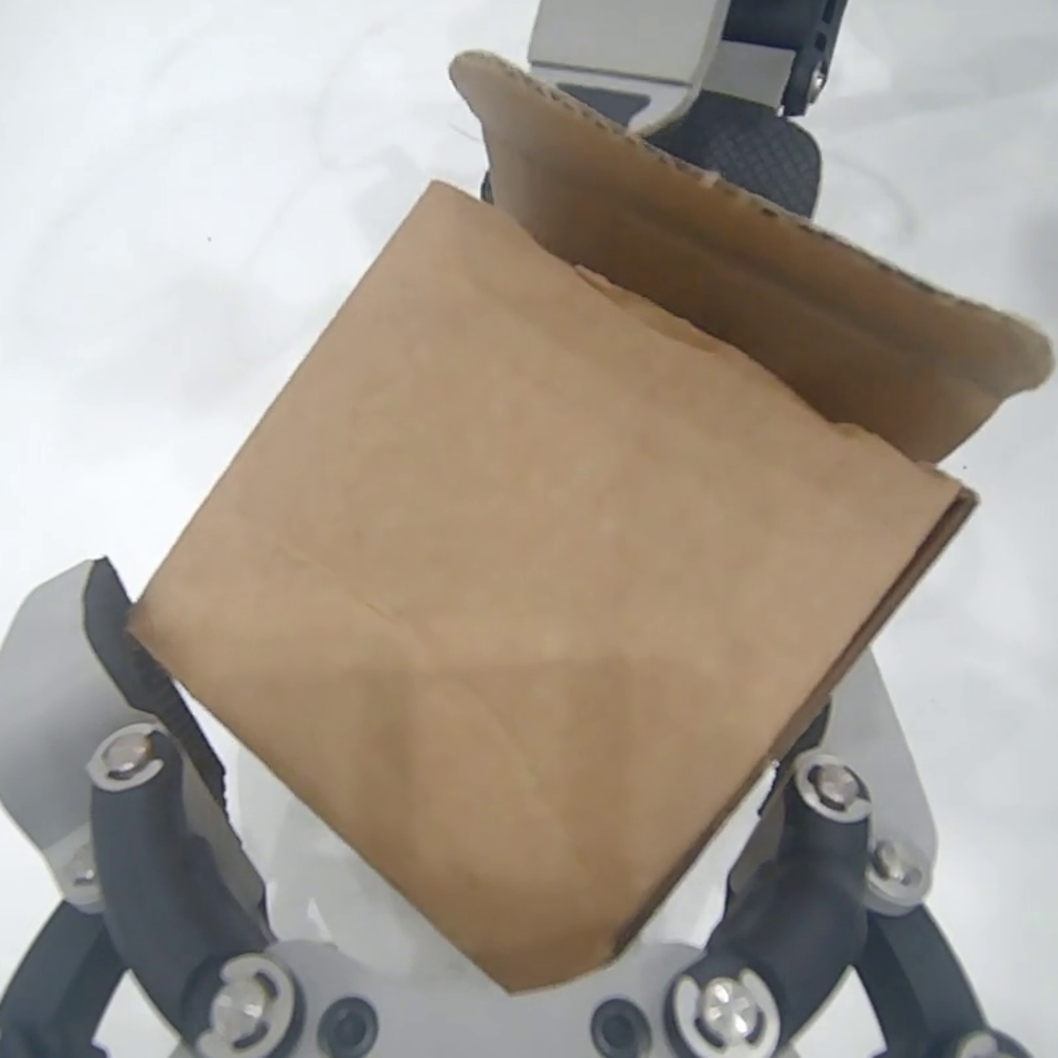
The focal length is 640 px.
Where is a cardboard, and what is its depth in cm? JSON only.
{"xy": [540, 557], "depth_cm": 8.9}
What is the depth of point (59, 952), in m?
0.075
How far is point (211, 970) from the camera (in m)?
0.060
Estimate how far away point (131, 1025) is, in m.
0.135
